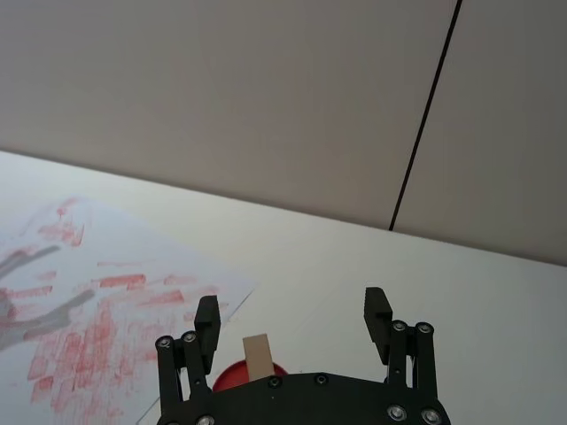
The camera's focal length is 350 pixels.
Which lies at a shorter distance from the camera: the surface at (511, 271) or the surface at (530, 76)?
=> surface at (530, 76)
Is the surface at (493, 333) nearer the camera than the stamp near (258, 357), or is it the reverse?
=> stamp near (258, 357)
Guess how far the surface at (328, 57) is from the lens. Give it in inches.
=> 13.6
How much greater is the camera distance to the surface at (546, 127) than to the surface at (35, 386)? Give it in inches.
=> 2.7
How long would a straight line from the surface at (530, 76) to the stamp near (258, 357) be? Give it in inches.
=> 12.9
